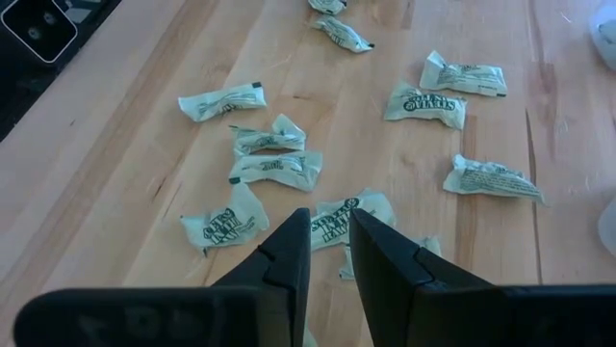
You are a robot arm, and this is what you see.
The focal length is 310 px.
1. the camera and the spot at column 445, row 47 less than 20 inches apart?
Yes.
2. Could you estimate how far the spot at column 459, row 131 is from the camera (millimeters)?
I'd estimate 212 millimeters.
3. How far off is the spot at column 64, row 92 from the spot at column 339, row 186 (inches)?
The distance is about 9.0 inches.
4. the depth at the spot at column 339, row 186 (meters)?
It's roughly 0.197 meters from the lens.
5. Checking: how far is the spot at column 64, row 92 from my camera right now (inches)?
9.7 inches.
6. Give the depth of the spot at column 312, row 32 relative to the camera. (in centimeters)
Close to 26.6 centimeters.
